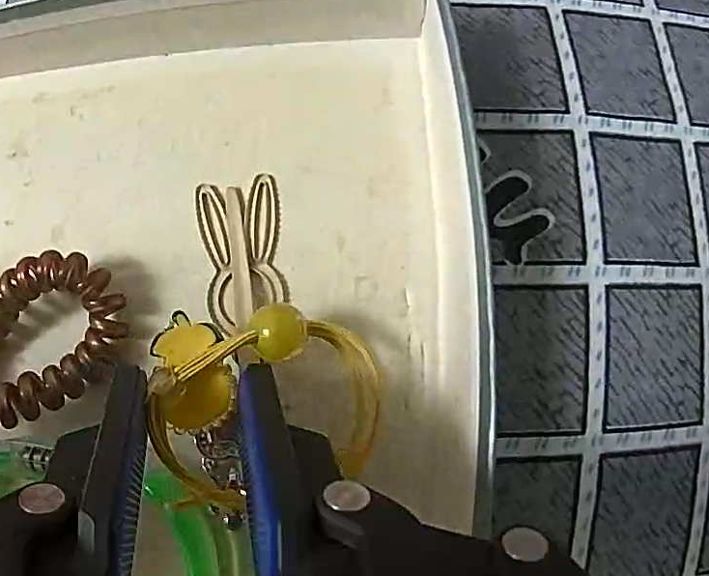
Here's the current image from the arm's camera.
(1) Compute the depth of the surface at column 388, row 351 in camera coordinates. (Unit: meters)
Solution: 0.147 m
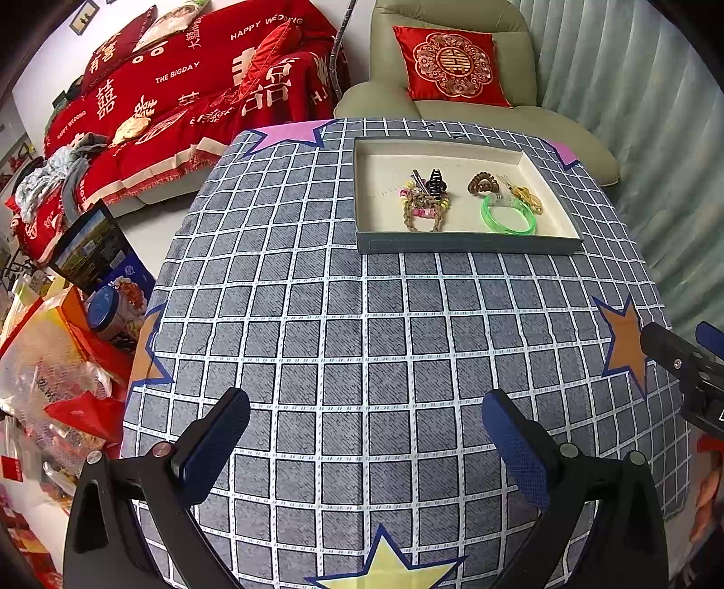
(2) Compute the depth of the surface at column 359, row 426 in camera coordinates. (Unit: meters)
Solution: 0.215 m
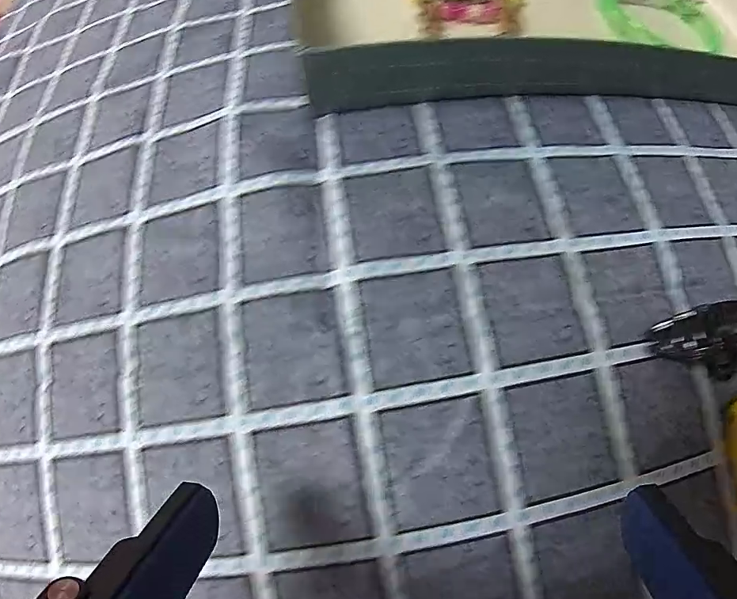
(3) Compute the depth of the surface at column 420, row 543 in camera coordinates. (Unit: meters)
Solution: 0.127 m
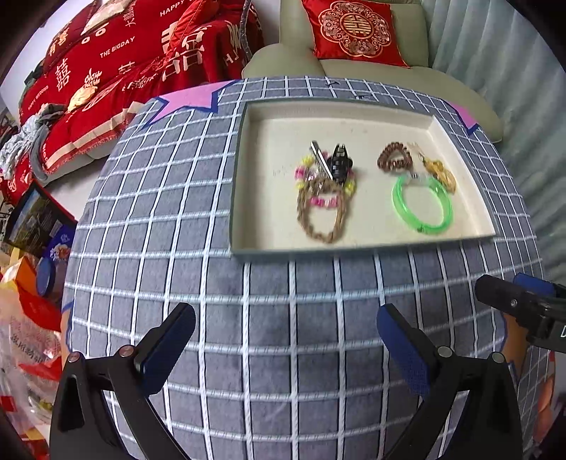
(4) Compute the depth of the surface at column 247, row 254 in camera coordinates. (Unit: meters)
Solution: 0.161 m
